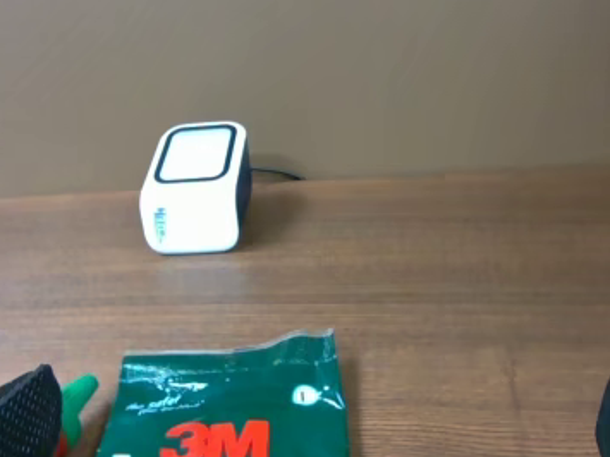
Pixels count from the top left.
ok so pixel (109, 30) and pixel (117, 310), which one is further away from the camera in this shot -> pixel (109, 30)
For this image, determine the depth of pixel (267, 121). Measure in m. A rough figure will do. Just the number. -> 0.62
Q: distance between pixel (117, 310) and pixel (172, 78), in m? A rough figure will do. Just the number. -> 0.27
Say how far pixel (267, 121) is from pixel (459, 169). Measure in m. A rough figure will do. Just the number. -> 0.22
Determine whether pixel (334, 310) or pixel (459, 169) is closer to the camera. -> pixel (334, 310)
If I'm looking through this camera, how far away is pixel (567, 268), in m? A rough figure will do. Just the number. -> 0.43
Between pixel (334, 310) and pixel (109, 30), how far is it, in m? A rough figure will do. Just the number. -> 0.39
